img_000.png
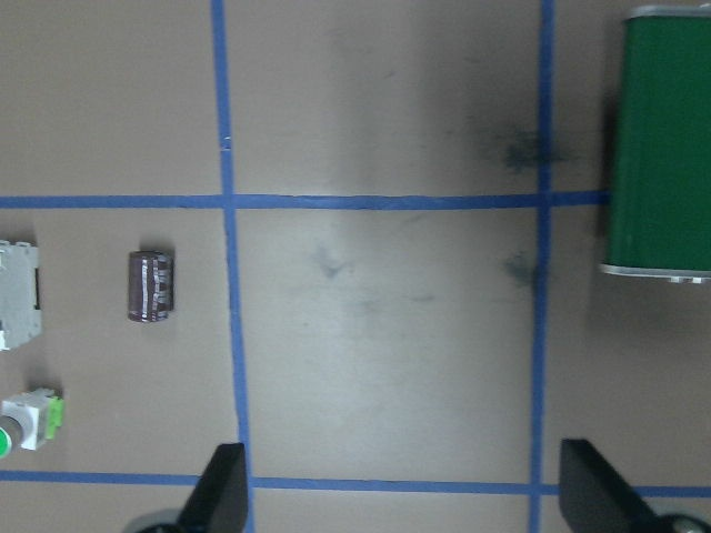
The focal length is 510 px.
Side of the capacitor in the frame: left.
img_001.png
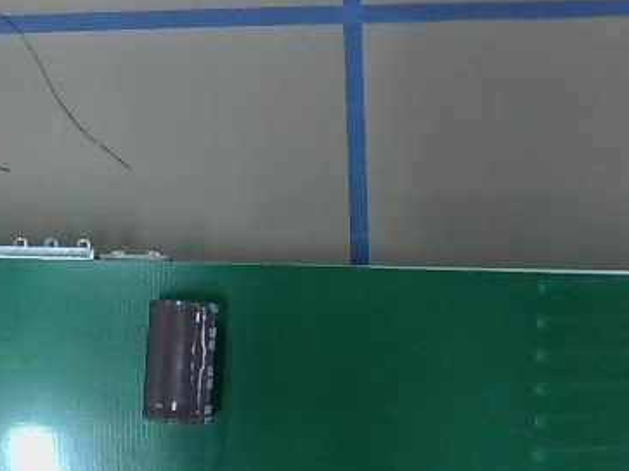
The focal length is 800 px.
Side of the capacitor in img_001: left.
